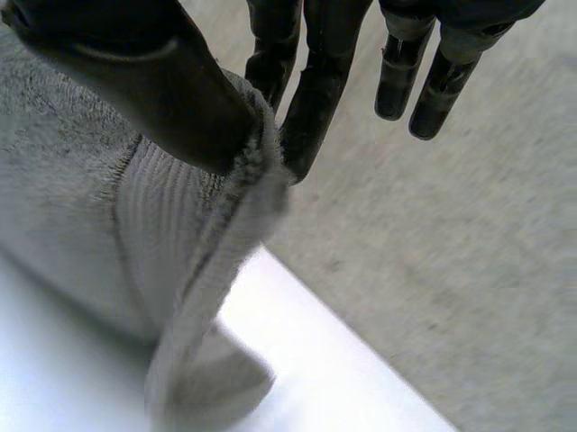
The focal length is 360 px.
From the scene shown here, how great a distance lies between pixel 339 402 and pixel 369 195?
1.164 feet

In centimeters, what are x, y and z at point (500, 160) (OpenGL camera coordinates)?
(35.0, 8.5, -57.3)

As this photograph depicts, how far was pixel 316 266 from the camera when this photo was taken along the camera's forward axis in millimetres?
707

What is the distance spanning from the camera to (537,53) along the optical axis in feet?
1.82

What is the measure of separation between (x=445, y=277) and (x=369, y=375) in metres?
0.21

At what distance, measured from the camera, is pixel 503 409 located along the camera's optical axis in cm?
56.3

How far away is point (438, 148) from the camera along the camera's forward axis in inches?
24.16

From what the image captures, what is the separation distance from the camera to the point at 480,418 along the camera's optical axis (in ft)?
1.89

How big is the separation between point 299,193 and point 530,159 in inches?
15.69

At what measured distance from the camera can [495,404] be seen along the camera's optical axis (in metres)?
0.57

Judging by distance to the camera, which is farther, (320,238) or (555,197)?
(320,238)

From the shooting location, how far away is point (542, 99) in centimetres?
55.0

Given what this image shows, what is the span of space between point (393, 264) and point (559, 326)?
0.26 metres

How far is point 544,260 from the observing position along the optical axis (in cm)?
54.4

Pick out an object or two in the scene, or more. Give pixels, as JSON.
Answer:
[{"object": "towel", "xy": [81, 234]}]

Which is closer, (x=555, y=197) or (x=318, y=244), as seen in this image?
(x=555, y=197)

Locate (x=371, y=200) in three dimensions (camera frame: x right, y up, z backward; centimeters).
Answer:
(16.1, 2.4, -66.2)
